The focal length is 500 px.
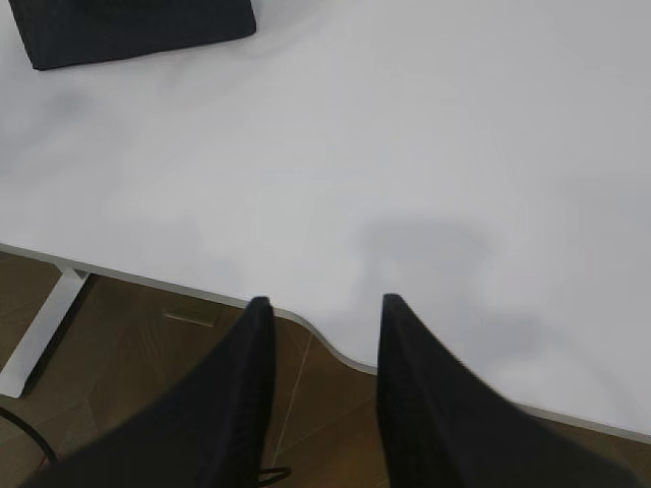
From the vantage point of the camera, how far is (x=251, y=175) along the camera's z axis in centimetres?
45.1

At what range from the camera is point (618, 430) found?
1.061 feet

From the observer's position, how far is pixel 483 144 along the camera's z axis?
0.464 meters

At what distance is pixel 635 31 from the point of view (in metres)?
0.553

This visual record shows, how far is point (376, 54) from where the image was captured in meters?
0.545

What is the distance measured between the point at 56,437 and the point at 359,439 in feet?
2.155

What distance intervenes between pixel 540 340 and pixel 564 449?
0.321 m

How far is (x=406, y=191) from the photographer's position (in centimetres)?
43.5

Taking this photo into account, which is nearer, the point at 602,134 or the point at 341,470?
the point at 602,134

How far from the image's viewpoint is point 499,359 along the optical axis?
0.348 m

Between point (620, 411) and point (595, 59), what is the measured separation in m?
0.369

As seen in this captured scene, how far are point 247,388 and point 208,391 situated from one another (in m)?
0.010

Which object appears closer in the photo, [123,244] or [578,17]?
[123,244]

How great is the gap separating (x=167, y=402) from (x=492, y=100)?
0.485 meters

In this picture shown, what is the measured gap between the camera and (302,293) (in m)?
0.382

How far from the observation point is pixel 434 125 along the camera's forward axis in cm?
48.0

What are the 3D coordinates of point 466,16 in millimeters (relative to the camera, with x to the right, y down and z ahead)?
(159, -240, 578)

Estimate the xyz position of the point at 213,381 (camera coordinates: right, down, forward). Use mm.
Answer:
(-19, 26, 83)

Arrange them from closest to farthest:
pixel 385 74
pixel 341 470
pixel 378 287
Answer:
pixel 378 287, pixel 385 74, pixel 341 470

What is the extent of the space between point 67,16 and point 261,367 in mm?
525

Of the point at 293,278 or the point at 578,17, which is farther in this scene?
the point at 578,17

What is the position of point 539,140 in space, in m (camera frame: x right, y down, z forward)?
(0.196, -0.078, 0.464)

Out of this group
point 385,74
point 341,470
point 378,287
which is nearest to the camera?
point 378,287
